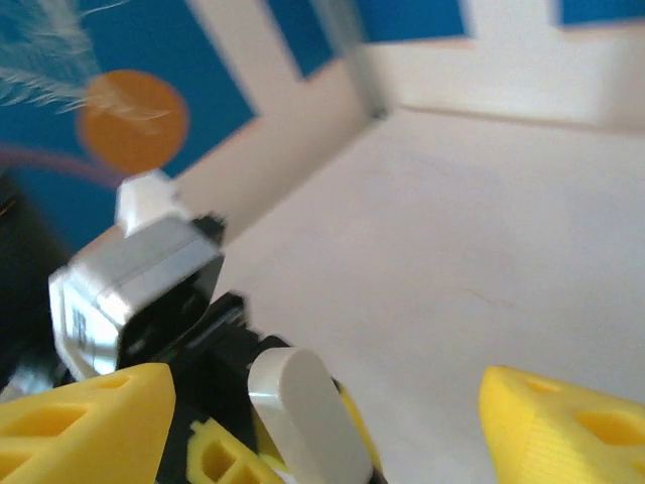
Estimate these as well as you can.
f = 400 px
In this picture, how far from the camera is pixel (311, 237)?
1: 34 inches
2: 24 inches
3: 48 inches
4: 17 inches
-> 2
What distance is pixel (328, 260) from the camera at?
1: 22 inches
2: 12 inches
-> 1
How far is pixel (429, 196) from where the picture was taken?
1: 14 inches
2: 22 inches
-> 2
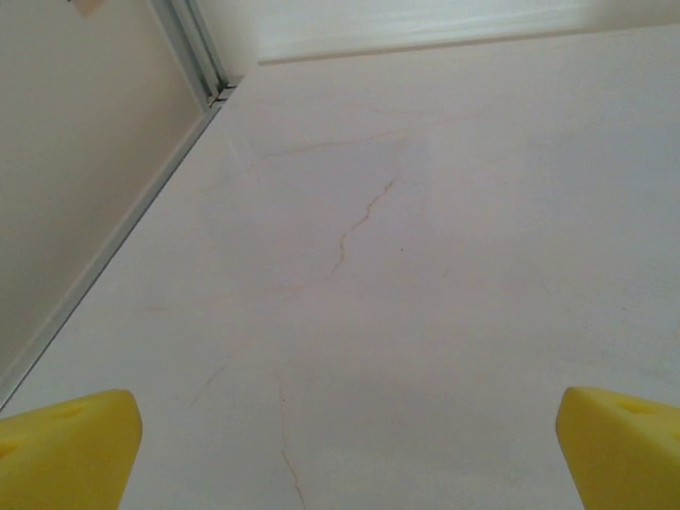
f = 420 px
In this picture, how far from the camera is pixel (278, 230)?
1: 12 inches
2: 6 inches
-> 1
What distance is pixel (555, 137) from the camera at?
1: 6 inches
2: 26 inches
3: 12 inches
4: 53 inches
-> 3
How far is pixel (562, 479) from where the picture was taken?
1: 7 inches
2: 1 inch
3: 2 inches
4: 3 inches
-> 1
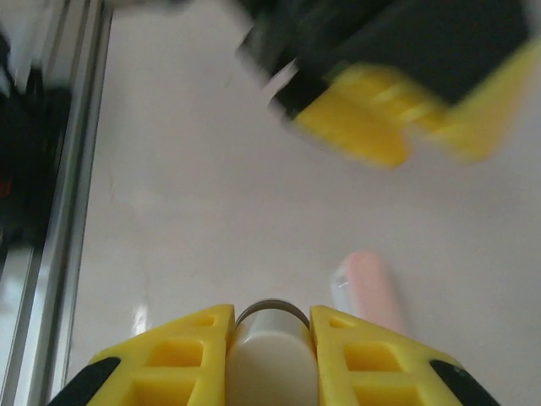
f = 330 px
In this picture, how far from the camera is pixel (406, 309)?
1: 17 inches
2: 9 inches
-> 2
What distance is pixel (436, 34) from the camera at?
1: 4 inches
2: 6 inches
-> 1
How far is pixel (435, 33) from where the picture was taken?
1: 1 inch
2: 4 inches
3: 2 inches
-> 2
